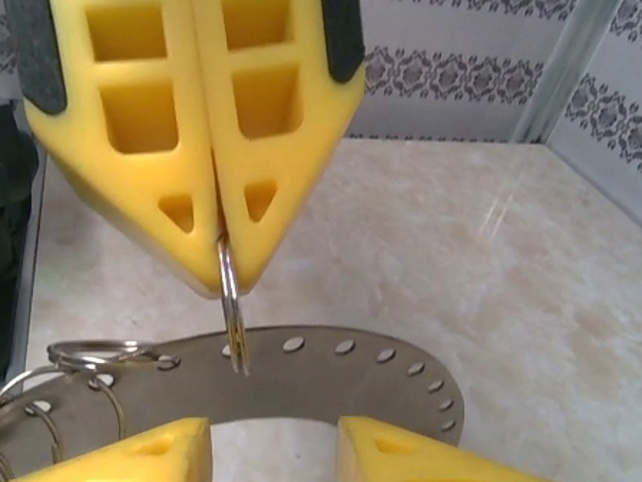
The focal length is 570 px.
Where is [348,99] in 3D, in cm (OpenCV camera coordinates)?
(0.4, -2.2, 8.8)

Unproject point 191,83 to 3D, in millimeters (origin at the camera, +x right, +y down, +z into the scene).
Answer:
(-19, -23, 81)

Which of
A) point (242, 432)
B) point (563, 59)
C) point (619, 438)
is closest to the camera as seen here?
point (242, 432)

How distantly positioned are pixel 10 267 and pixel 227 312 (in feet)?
1.312

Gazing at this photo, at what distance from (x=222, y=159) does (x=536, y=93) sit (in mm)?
914

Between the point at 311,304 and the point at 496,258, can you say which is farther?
the point at 496,258

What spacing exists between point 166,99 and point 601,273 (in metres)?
0.643

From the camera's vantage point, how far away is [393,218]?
629mm

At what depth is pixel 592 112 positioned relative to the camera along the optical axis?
85.1 cm

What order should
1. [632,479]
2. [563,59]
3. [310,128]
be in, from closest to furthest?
[310,128] → [632,479] → [563,59]

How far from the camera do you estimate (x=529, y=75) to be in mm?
879

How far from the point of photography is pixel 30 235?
477mm

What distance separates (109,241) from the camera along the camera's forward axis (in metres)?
0.494

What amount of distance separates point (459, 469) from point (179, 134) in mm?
60

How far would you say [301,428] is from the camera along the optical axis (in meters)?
0.394

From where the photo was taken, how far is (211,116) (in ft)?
0.271

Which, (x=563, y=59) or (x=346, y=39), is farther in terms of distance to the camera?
(x=563, y=59)

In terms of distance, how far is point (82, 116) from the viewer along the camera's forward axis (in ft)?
0.255

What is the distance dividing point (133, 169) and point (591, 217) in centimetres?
74.6

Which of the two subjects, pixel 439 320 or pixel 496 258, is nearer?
pixel 439 320

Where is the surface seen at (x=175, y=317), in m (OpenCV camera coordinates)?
(-0.116, 0.061, 0.443)

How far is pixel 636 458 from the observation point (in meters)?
0.443

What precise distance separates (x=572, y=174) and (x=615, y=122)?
0.301ft
